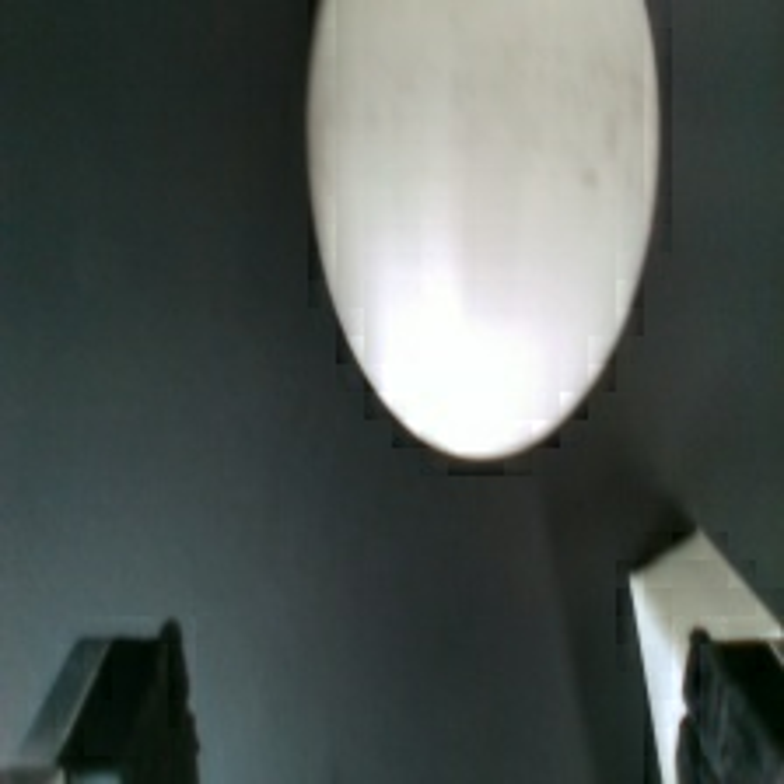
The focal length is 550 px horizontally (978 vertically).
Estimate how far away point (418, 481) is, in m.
0.142
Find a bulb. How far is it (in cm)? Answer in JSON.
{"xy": [484, 211], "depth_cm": 7.8}
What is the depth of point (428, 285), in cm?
8.3
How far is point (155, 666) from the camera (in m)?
0.076
